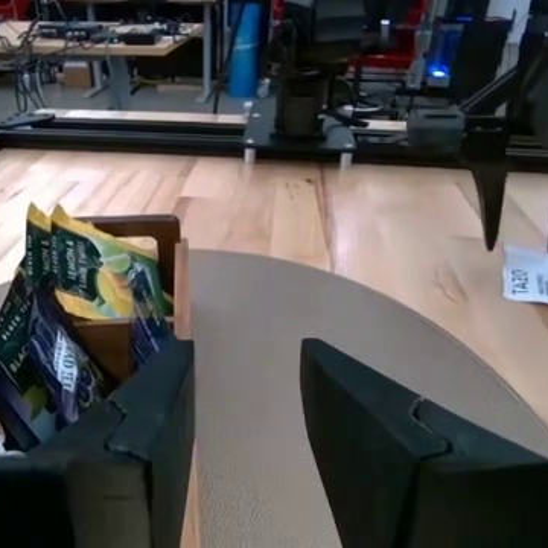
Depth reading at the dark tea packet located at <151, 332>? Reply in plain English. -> Maybe 241 millimetres.
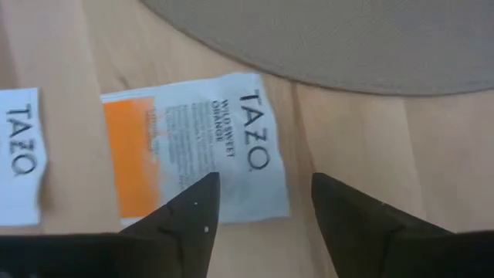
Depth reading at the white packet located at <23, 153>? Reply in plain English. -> Maybe 123 millimetres.
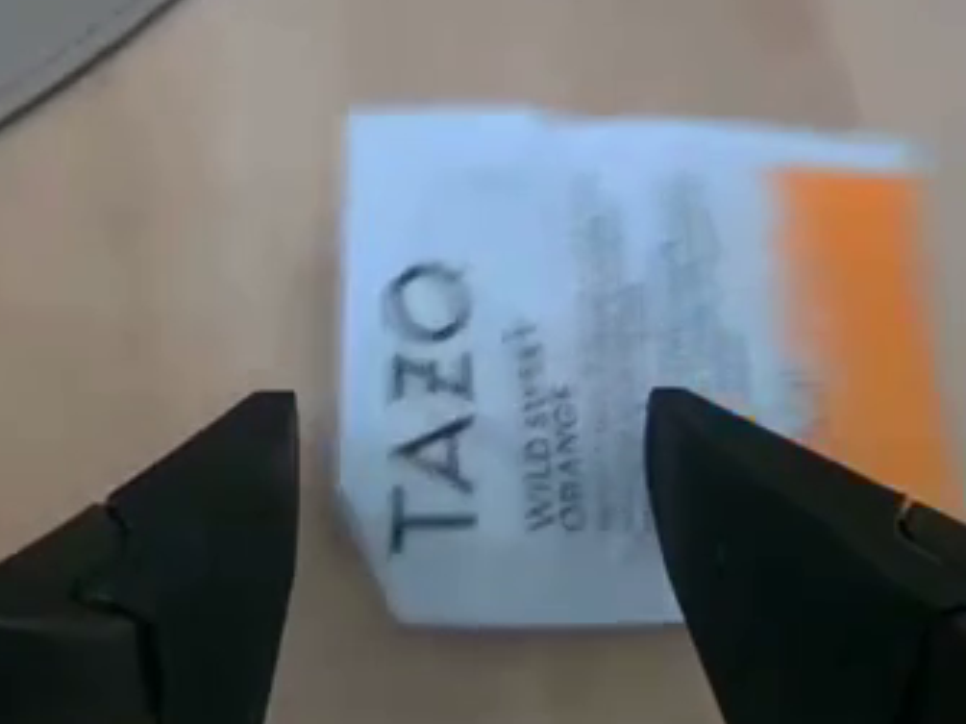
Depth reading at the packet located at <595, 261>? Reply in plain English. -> Maybe 123 millimetres.
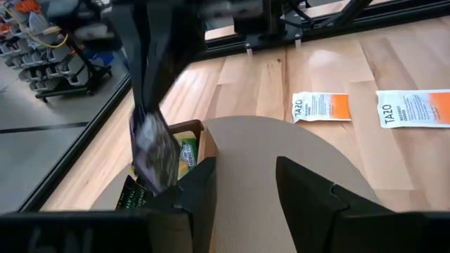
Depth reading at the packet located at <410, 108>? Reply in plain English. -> Maybe 292 millimetres.
